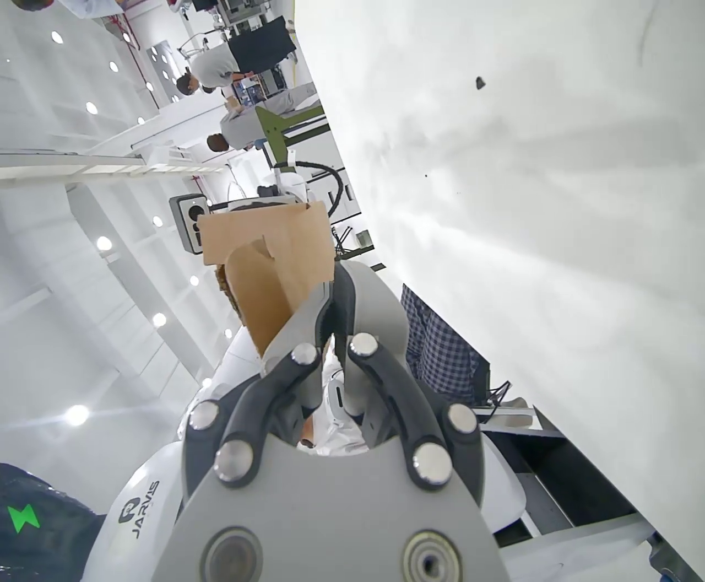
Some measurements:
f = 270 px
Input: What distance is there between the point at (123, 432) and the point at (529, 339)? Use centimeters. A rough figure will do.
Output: about 536 centimetres
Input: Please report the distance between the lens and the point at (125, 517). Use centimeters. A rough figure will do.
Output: about 30 centimetres
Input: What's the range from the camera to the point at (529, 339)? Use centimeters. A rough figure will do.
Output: about 23 centimetres
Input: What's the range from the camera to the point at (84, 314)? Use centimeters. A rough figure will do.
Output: about 347 centimetres
